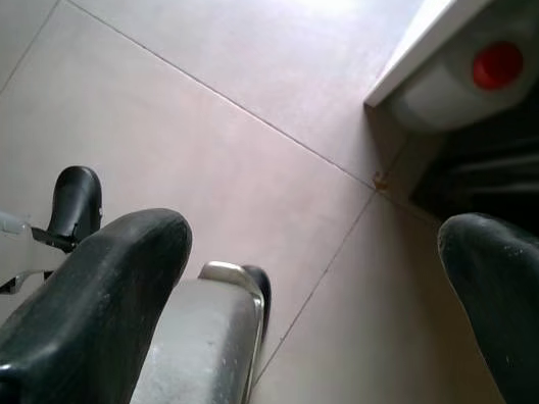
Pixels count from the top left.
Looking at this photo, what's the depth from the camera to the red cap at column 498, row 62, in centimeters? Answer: 42.1 centimeters
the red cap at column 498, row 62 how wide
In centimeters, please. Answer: 5.4 centimeters
